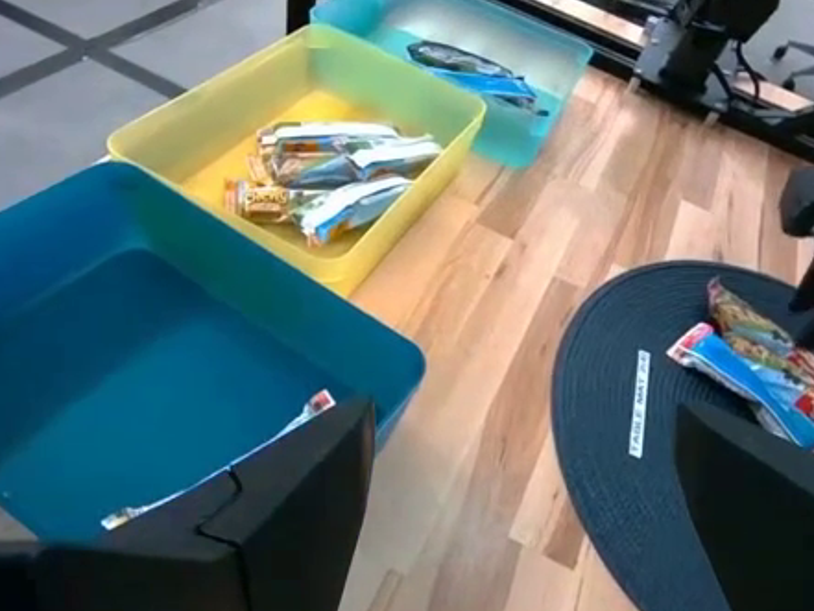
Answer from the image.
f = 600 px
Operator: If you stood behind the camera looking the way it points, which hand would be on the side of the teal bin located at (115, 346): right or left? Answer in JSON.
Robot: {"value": "left"}
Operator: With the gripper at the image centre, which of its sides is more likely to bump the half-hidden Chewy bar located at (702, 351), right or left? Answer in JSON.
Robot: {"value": "right"}
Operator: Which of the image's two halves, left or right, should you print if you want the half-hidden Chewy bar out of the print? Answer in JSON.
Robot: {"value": "left"}
